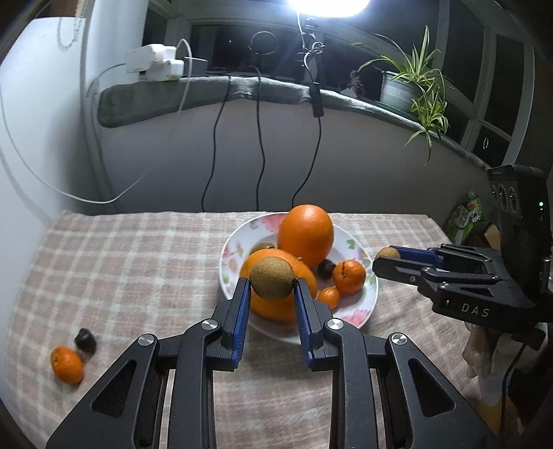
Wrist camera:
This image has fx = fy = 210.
**Question:** What's the distance from my viewpoint to the surface at <197, 136>? Report lengths in centimeters. Leave out the unit.
**Answer:** 36.2

**Question:** What's the camera depth reading for the surface at <226, 254>? Report lengths in centimeters. Leave out the unit.
**Answer:** 22.1

**Question:** How far back from the lens is the surface at <386, 161>? Report lengths in centimeters. Leave out the unit.
**Answer:** 45.5

**Question:** how much behind the surface at <118, 306> is the surface at <251, 149>
Report lengths in centimeters. Leave out the unit.
**Answer:** 21.9

**Question:** Give me the range from the camera to the surface at <141, 134>. Report lengths in centimeters. Leave out the unit.
**Answer:** 33.5

**Question:** Can you measure the surface at <386, 161> to the surface at <226, 254>? Report lengths in centimeters. Leave out the unit.
**Answer:** 45.3

